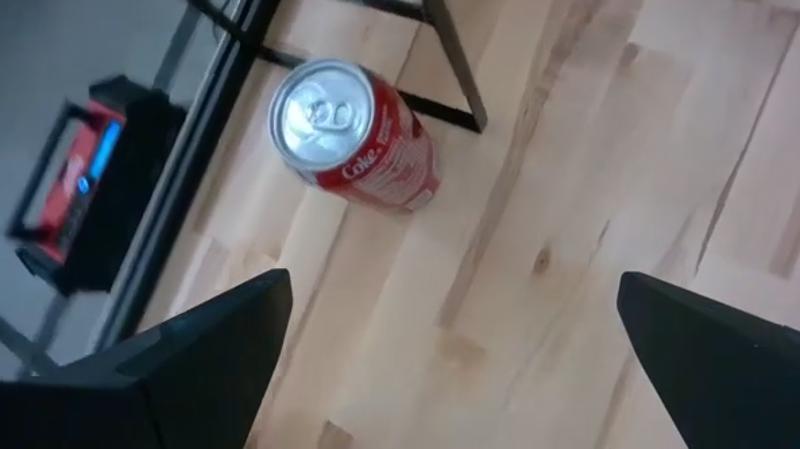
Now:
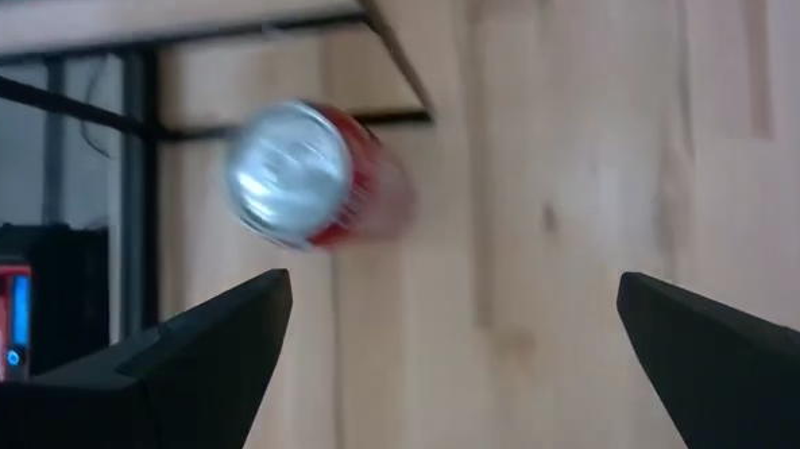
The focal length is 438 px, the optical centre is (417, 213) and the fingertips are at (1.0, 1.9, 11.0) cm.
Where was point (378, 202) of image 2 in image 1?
[387, 172]
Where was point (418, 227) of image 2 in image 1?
[429, 215]
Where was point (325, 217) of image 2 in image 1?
[334, 164]
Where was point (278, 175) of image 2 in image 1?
[314, 115]
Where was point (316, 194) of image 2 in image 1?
[337, 143]
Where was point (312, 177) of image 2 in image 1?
[339, 127]
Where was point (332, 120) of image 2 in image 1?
[374, 89]
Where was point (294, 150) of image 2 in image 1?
[335, 100]
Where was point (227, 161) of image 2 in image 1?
[281, 88]
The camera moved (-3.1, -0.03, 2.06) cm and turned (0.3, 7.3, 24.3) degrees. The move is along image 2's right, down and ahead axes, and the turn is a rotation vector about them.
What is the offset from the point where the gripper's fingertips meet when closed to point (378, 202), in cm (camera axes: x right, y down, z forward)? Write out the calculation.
In image 1: (387, 172)
Lens distortion: small
Without the rotation = (387, 172) rotated by (-0.3, -7.3, -24.3) degrees = (318, 202)
Shift in x = 318 − 378 = -60 px
Pixels from centre = 318 − 417 = -99 px
Depth = (focal length × move right − pixels from centre × move ahead) ÷ shift = (438 × (-3.1) − (-99) × 2.06) ÷ (-60) = (-1357.8 − (-203.94)) ÷ (-60) = -1153.86 ÷ (-60) = 19.2 cm
Right of the camera = (x − centre x) × depth ÷ focal length = (378 − 417) × 19.2 ÷ 438 = -1.7 cm
Down from the camera = (y − centre y) × depth ÷ focal length = (202 − 213) × 19.2 ÷ 438 = -0.5 cm
From the fingertips = (right, down, depth) − fingertips = (-1.7, -0.5, 19.2) − (1.0, 1.9, 11.0) = (-2.7, -2.4, 8.2) cm
Between the fingers? no
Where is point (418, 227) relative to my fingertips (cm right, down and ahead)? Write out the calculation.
In image 1: (429, 215)
Lens distortion: small
Without the rotation = (429, 215) rotated by (-0.3, -7.3, -24.3) degrees = (375, 224)
Shift in x = 375 − 418 = -43 px
Pixels from centre = 375 − 417 = -42 px
Depth = (focal length × move right − pixels from centre × move ahead) ÷ shift = (438 × (-3.1) − (-42) × 2.06) ÷ (-43) = (-1357.8 − (-86.52)) ÷ (-43) = -1271.28 ÷ (-43) = 29.6 cm
Right of the camera = (x − centre x) × depth ÷ focal length = (418 − 417) × 29.6 ÷ 438 = 0.1 cm
Down from the camera = (y − centre y) × depth ÷ focal length = (227 − 213) × 29.6 ÷ 438 = 0.9 cm
From the fingertips = (right, down, depth) − fingertips = (0.1, 0.9, 29.6) − (1.0, 1.9, 11.0) = (-0.9, -1.0, 18.6) cm
Between the fingers? no
